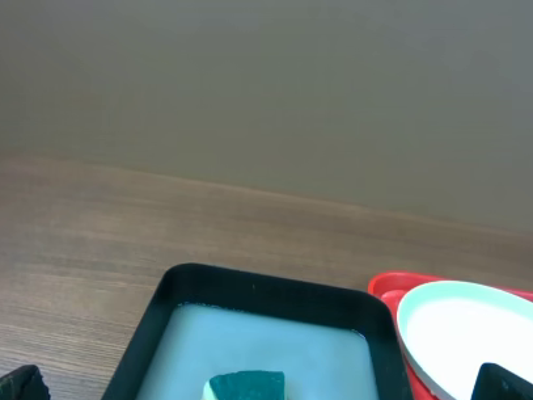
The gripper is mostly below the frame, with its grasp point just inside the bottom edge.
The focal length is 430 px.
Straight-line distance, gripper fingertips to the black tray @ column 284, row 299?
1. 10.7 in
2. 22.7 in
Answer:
1
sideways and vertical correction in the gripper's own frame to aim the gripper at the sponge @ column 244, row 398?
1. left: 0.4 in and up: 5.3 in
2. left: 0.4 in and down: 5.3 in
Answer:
2
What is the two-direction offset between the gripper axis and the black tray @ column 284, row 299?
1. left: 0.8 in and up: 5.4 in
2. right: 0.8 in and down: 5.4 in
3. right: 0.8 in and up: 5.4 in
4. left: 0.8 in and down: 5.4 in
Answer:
2
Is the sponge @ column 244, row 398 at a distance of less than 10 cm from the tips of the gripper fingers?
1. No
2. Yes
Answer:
1
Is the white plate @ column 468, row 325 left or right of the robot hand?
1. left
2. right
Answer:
2
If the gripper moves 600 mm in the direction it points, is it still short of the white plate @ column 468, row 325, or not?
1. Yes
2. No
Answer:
2
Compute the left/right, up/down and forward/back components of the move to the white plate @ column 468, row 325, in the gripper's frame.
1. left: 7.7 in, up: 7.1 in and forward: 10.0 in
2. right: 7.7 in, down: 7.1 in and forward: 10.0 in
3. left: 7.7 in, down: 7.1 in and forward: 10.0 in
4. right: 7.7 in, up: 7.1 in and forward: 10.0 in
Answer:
2
